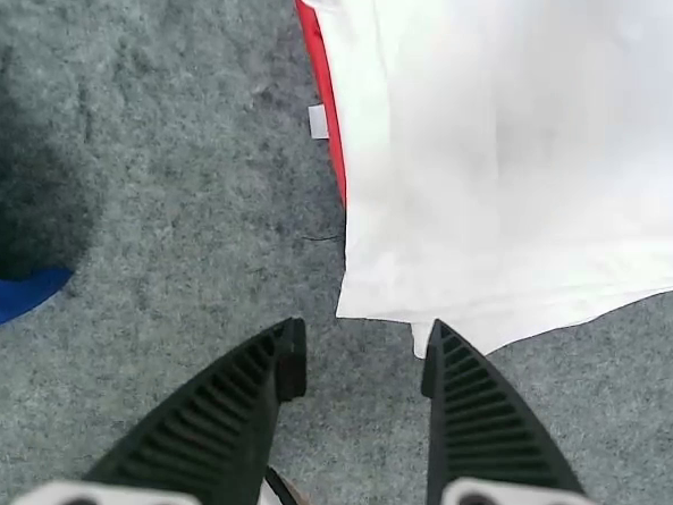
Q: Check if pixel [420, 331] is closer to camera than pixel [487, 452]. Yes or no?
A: No.
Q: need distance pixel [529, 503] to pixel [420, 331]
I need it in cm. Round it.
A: 13 cm.
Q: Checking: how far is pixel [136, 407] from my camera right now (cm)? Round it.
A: 26 cm.
